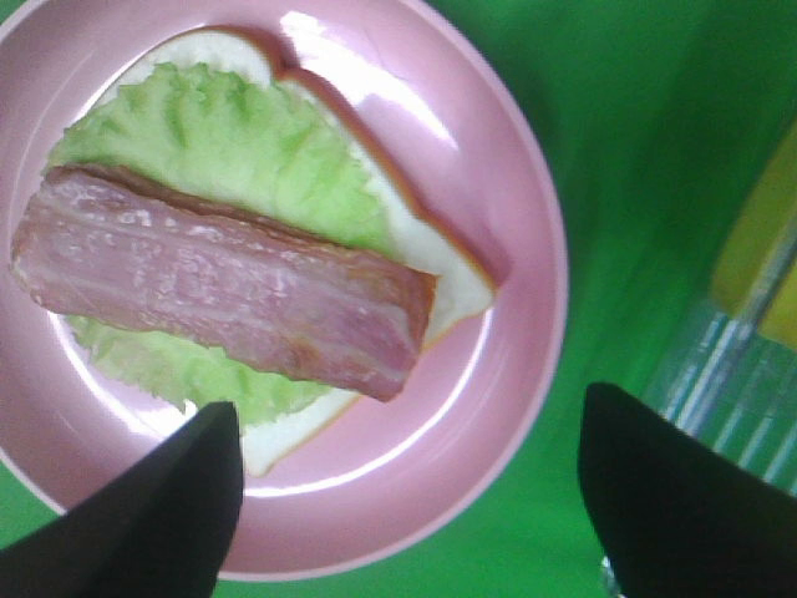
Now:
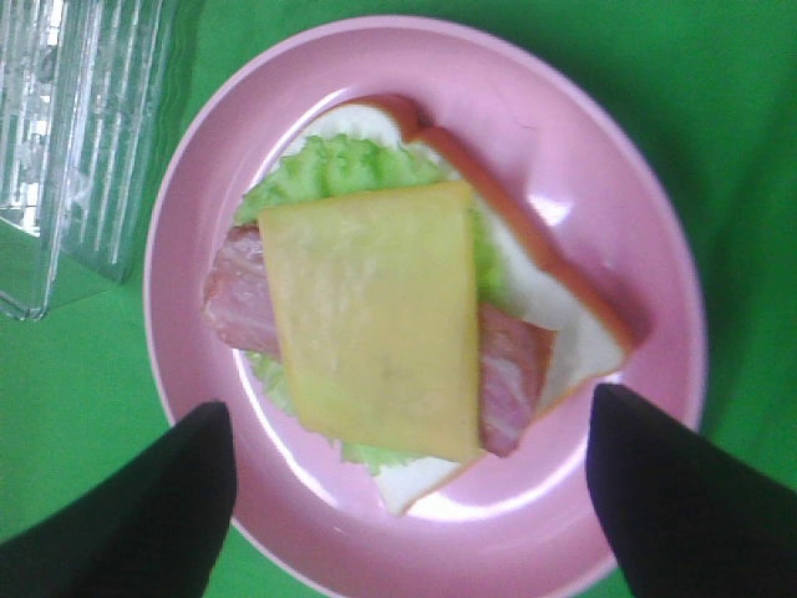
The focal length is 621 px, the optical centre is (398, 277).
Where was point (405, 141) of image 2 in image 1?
[276, 78]
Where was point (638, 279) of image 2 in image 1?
[498, 227]
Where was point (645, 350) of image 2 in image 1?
[506, 293]
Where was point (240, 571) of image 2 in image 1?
hidden
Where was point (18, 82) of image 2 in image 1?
out of view
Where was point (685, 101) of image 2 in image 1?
[540, 63]
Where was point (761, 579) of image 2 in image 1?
on the gripper
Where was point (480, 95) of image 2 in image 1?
[350, 37]
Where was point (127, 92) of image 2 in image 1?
out of view
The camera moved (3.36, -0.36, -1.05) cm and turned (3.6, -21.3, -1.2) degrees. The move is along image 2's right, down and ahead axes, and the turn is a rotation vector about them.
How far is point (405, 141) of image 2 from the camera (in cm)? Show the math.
In image 1: (276, 78)
Lens distortion: small
Corrected for the turn = (276, 78) rotated by (-3.6, 21.3, 1.2) degrees = (513, 121)
Disparity in x = 513 − 405 = 108 px
Pixels from centre = 513 − 398 = 115 px
Depth = (focal length × move right − pixels from centre × move ahead) / disparity = (621 × 3.36 − 115 × (-1.05)) / 108 = (2086.56 − (-120.75)) / 108 = 2207.31 / 108 = 20.4 cm
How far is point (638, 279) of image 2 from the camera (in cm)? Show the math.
In image 1: (498, 227)
Lens distortion: small
Corrected for the turn = (498, 227) rotated by (-3.6, 21.3, 1.2) degrees = (763, 267)
Disparity in x = 763 − 638 = 125 px
Pixels from centre = 763 − 398 = 365 px
Depth = (focal length × move right − pixels from centre × move ahead) / disparity = (621 × 3.36 − 365 × (-1.05)) / 125 = (2086.56 − (-383.25)) / 125 = 2469.81 / 125 = 19.8 cm
